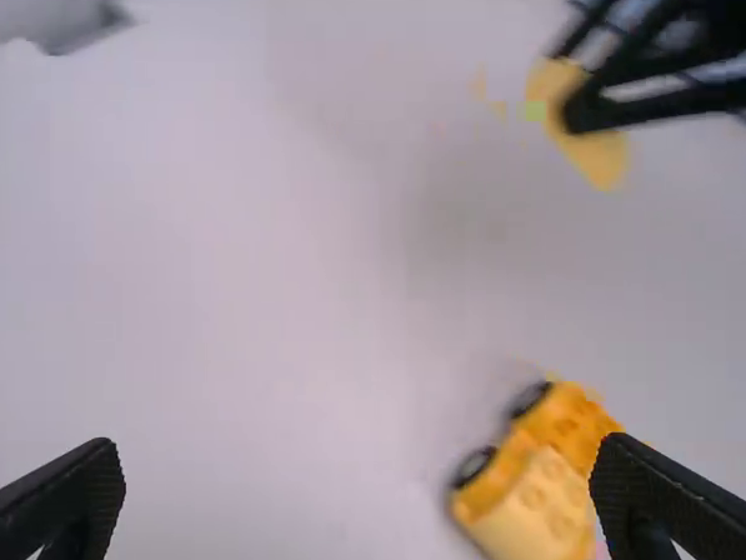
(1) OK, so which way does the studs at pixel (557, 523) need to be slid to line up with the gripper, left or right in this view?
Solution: left
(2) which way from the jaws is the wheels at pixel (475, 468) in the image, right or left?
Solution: right
